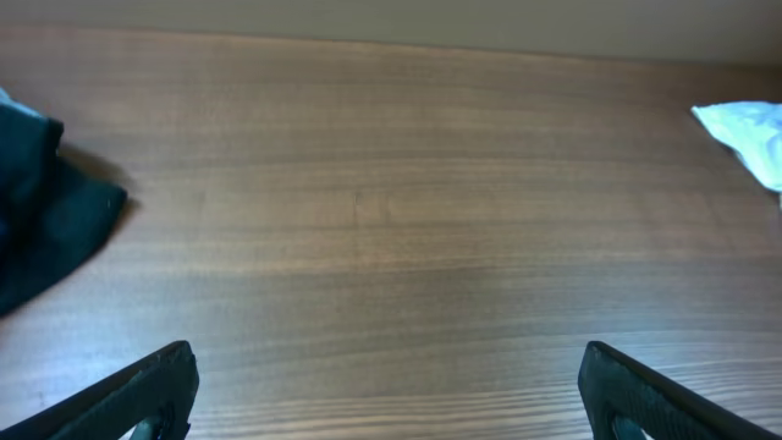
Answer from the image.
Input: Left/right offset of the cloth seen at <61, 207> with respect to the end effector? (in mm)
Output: 307 millimetres to the left.
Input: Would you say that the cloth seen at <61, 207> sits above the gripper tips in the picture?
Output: Yes.
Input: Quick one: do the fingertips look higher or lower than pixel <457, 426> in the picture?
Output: Higher.
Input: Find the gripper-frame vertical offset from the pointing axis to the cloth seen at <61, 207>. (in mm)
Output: 77 millimetres down.
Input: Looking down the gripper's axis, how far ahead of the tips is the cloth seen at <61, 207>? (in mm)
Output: Roughly 262 millimetres.
